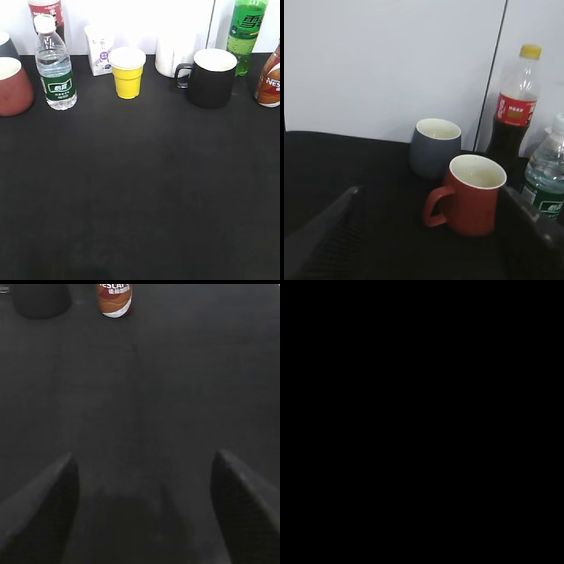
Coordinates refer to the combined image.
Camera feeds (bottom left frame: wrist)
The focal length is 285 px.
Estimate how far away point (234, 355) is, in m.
0.33
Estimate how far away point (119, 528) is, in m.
0.22
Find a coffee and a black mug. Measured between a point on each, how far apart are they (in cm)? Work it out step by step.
Coffee: at (115, 299), depth ≈ 34.5 cm
Black mug: at (41, 299), depth ≈ 34.4 cm
Gap in the image plane ≈ 8.8 cm
Depth gap = 34.5 − 34.4 = 0.1 cm
Straight-line distance = √(gap in the image plane² + depth gap²) = √(8.8² + 0.1²) = 8.8 cm
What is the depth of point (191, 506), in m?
0.23
